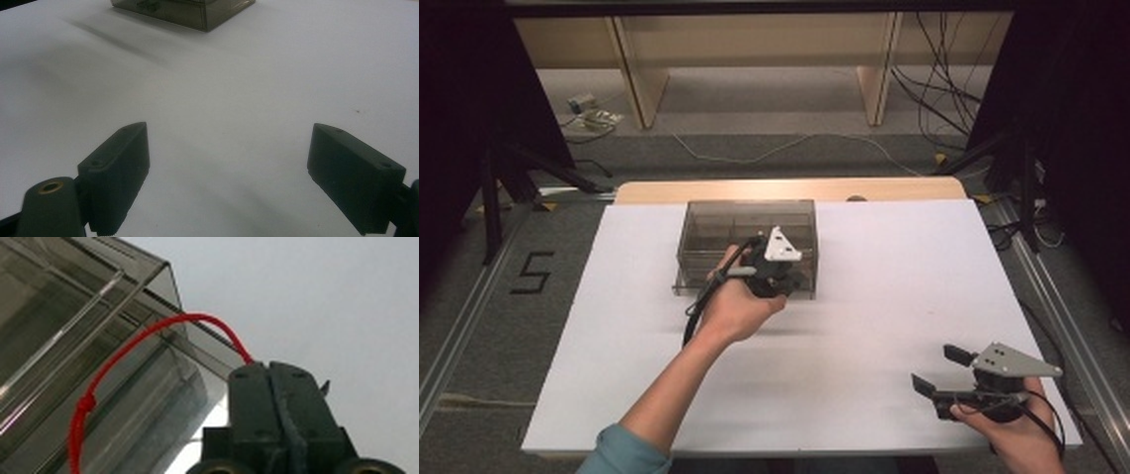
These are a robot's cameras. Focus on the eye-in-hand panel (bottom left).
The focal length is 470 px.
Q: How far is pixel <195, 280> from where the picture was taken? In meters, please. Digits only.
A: 0.294
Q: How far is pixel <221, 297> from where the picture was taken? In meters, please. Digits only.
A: 0.284
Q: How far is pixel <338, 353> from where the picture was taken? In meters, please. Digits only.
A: 0.253
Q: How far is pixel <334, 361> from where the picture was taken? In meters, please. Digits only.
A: 0.250
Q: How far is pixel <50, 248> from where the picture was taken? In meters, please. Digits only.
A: 0.189
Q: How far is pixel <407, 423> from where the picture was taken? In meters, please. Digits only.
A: 0.226
